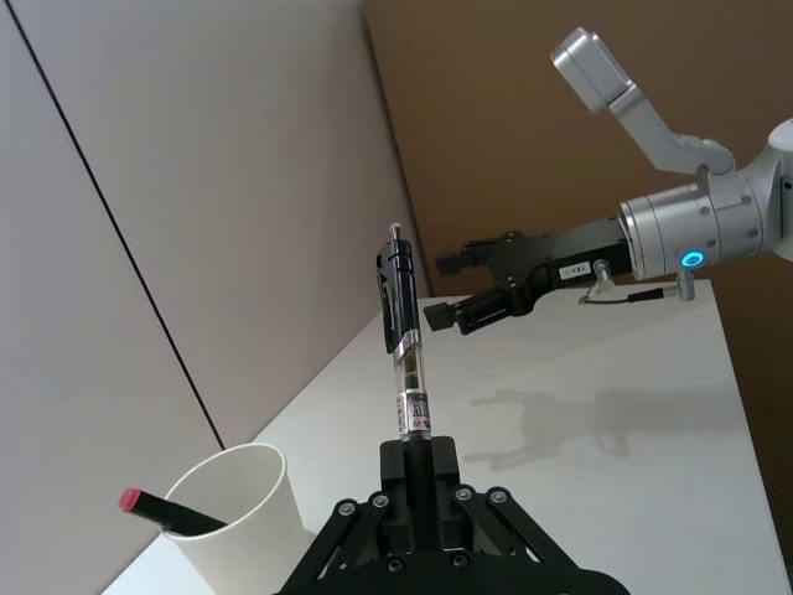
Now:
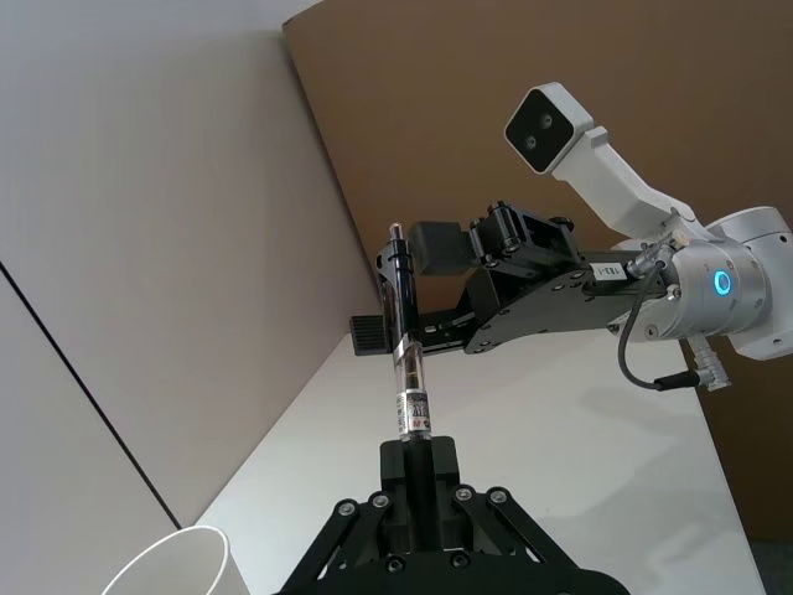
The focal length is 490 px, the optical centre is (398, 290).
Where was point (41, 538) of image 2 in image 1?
[116, 440]
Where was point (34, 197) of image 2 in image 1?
[131, 135]
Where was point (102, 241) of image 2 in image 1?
[184, 182]
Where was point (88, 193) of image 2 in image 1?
[176, 137]
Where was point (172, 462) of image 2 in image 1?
[227, 394]
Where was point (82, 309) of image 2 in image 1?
[163, 242]
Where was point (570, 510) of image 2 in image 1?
[600, 480]
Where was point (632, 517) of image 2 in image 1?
[660, 493]
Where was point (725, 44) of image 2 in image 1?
out of view
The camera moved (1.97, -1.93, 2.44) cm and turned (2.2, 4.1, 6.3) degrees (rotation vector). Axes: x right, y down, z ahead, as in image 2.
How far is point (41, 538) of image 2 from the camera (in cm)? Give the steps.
In image 1: (116, 440)
Lens distortion: small
With the camera's turn undone = (116, 440) rotated by (-2.2, -4.1, -6.3) degrees = (84, 502)
Disparity in x = 84 - 41 = 43 px
Pixels from centre = 84 - 398 = -314 px
Depth = (focal length * move right - pixels from centre * move ahead) / disparity = (490 * 1.97 - (-314) * 2.44) / 43 = (965.3 - (-766.16)) / 43 = 1731.46 / 43 = 40.3 cm
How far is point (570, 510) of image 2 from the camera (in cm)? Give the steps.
In image 1: (600, 480)
Lens distortion: small
With the camera's turn undone = (600, 480) rotated by (-2.2, -4.1, -6.3) degrees = (583, 475)
Disparity in y = 475 - 510 = -35 px
Pixels from centre = 475 - 290 = 185 px
Depth = (focal length * move down - pixels from centre * move ahead) / disparity = (490 * (-1.93) - 185 * 2.44) / (-35) = (-945.7 - 451.4) / (-35) = -1397.1 / (-35) = 39.9 cm
